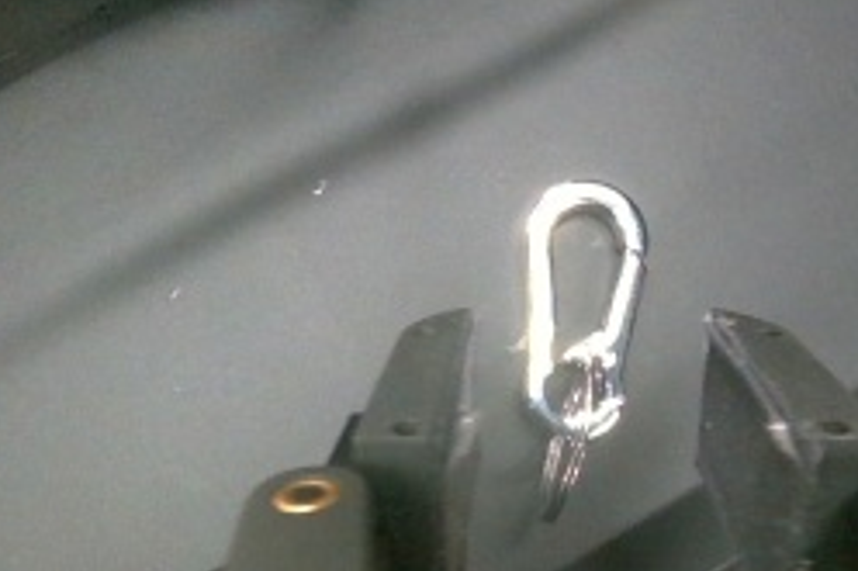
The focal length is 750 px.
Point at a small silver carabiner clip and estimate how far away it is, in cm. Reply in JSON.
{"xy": [586, 413], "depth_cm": 14.4}
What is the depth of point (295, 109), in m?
0.14
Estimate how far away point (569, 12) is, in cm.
15.2
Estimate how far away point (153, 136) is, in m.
0.14
